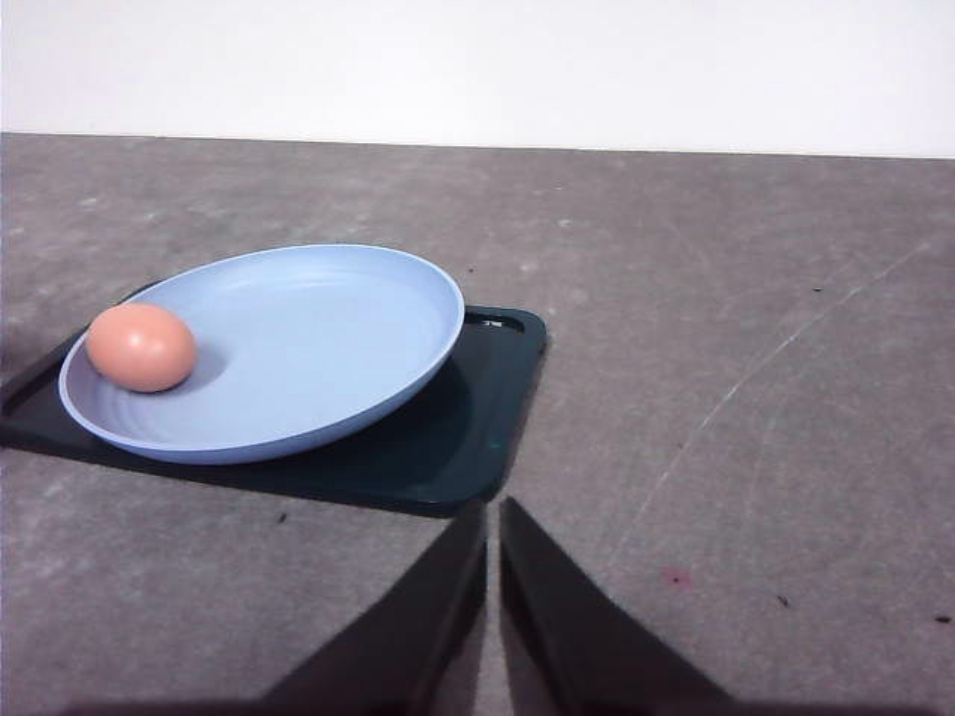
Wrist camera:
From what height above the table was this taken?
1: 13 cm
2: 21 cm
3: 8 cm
2
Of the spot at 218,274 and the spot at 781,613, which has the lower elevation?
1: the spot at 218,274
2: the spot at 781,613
2
